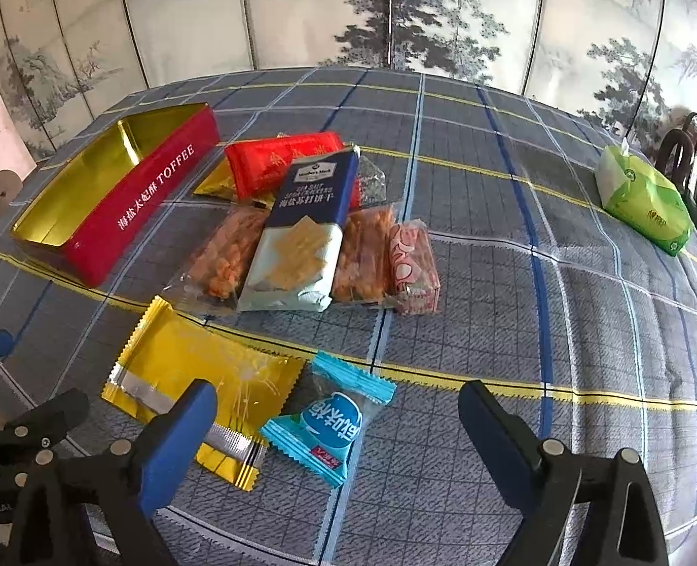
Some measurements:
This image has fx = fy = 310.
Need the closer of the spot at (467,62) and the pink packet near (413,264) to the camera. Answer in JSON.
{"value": "pink packet near (413,264)"}
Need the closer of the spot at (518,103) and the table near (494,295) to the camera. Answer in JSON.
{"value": "table near (494,295)"}
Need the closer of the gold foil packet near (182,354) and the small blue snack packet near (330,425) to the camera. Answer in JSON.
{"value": "small blue snack packet"}
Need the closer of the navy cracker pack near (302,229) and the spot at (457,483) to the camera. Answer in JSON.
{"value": "spot at (457,483)"}
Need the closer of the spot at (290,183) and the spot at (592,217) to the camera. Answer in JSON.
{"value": "spot at (290,183)"}
